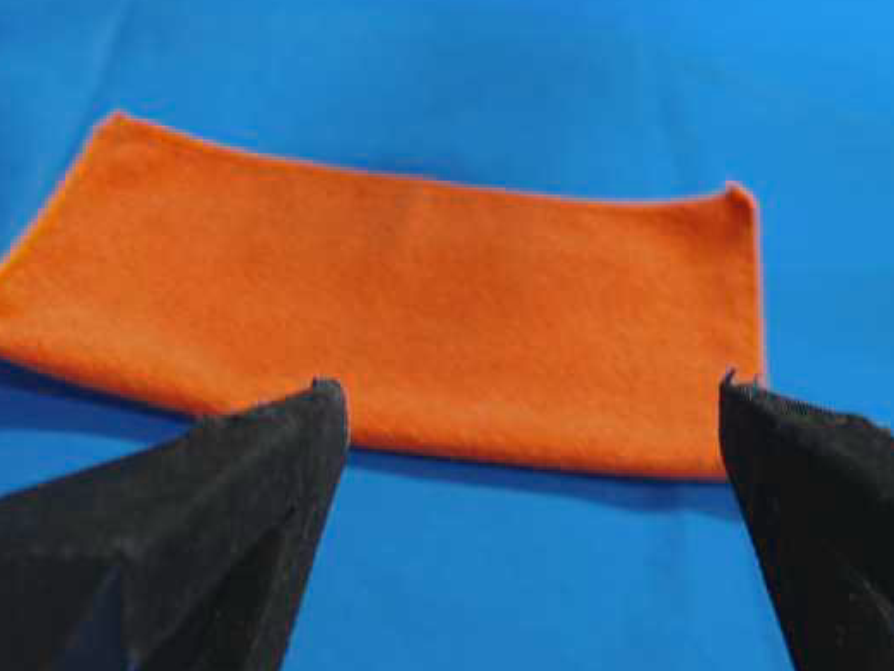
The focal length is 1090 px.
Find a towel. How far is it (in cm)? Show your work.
Position in the image: (404, 305)
Endpoints: (6, 255), (762, 339)
Apparent span = √((762 − 6)² + (339 − 255)²) = 761 px
Real span ≈ 29.9 cm
Distance = focal length × real span / apparent span = 1090 × 29.9 / 761 = 42.8 cm
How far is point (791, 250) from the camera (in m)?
0.481
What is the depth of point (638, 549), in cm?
36.9
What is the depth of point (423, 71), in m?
0.556
